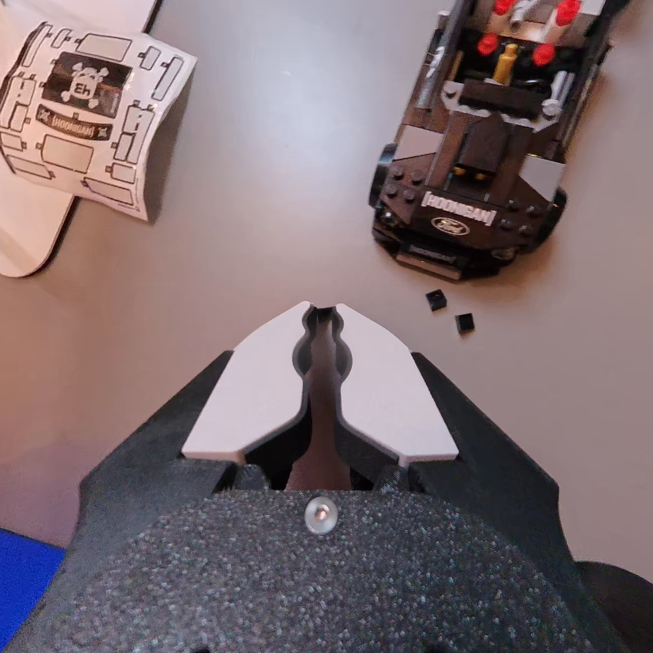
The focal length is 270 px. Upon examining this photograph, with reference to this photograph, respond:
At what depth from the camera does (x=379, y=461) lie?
6.6 centimetres

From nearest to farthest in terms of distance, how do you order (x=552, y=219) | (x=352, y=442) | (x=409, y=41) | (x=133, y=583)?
(x=133, y=583)
(x=352, y=442)
(x=552, y=219)
(x=409, y=41)

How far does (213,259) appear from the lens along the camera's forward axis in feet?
0.527

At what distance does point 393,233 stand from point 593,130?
10.5 cm

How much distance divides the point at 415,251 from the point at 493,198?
37mm

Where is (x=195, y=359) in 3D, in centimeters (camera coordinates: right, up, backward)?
(-7.7, -2.0, -16.2)

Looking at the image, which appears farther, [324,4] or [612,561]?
[324,4]

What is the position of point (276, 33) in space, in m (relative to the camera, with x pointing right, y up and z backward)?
(-0.028, 0.165, -0.155)

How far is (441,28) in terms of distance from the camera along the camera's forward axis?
13.4cm

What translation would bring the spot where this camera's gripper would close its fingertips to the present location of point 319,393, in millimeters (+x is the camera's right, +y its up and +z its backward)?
(-3, -46, -6)

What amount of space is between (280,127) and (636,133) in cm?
17.2

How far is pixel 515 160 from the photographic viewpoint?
4.24 inches

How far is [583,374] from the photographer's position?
0.129 metres

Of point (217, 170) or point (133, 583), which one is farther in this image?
point (217, 170)

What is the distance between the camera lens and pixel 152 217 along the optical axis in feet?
0.548

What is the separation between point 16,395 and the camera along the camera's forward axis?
182mm

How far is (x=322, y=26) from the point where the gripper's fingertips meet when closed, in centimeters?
15.5

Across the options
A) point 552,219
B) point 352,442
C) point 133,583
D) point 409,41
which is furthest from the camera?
point 409,41

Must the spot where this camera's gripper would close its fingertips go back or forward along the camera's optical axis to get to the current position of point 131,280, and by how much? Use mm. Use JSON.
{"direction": "forward", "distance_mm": 26}

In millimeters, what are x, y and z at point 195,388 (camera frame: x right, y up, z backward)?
(-38, -18, -79)

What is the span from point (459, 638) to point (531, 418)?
12.5 cm

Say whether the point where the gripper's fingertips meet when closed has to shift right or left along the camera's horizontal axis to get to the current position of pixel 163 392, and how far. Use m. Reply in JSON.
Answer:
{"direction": "left", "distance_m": 0.097}

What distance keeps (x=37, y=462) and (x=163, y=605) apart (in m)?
0.222

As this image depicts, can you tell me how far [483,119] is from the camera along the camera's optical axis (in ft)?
0.340

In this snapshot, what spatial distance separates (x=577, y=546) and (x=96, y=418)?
270 millimetres

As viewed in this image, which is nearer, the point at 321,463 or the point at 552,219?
the point at 552,219

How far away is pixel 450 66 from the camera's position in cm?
11.9
